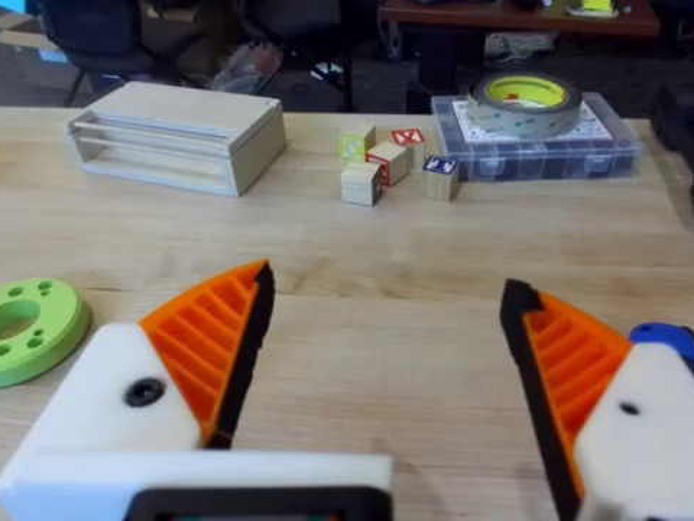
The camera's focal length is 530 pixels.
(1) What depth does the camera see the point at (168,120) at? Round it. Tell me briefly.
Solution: Maybe 53 cm.
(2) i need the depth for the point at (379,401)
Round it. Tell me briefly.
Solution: Maybe 33 cm.
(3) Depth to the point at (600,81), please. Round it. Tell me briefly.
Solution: Around 276 cm.
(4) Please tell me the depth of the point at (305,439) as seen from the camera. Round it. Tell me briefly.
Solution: 32 cm or so.
